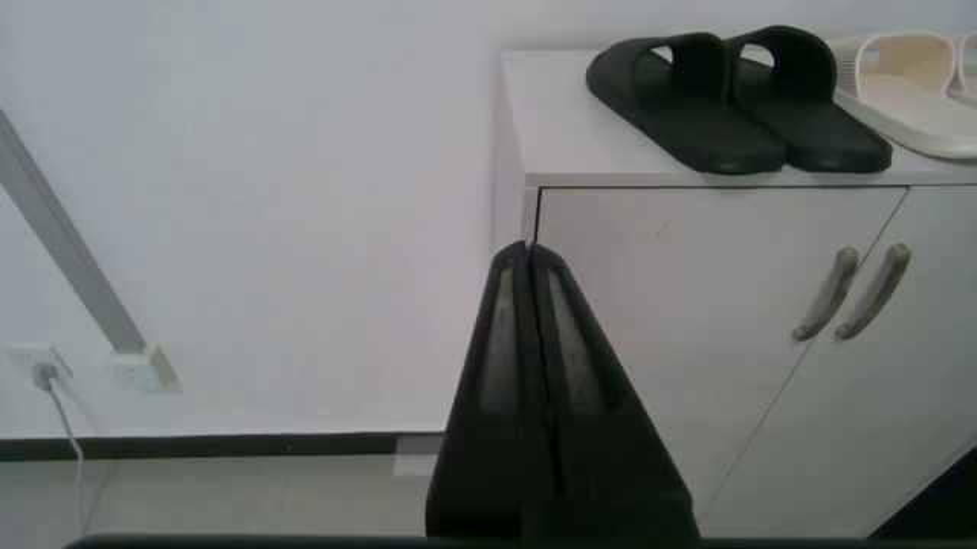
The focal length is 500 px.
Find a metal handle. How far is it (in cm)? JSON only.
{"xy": [896, 253], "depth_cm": 29.2}
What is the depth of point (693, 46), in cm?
30.7
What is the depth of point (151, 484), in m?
0.745
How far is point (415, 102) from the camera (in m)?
0.461
